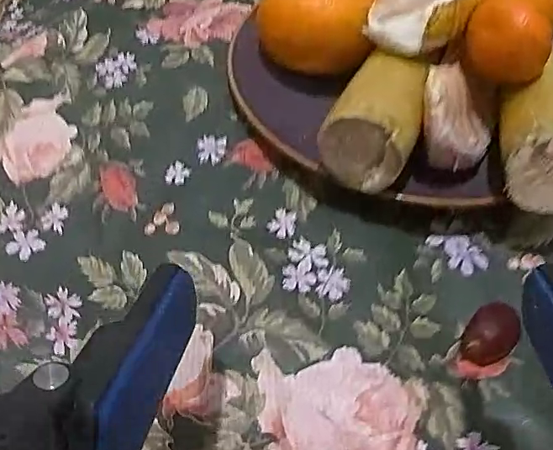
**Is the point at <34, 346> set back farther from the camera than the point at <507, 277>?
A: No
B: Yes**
A

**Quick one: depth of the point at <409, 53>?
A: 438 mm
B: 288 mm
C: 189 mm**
C

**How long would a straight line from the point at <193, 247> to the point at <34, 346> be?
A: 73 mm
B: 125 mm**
A

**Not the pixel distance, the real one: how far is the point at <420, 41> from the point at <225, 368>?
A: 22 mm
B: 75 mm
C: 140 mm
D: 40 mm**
C

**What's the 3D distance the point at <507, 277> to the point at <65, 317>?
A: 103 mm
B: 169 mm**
B

